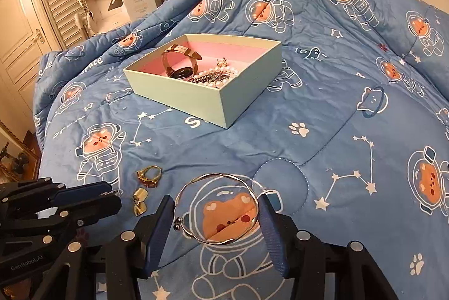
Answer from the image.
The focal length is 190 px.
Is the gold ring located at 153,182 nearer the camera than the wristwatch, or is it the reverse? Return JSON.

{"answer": "gold ring"}

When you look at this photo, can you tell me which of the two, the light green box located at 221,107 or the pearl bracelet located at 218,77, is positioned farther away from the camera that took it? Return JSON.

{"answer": "pearl bracelet"}

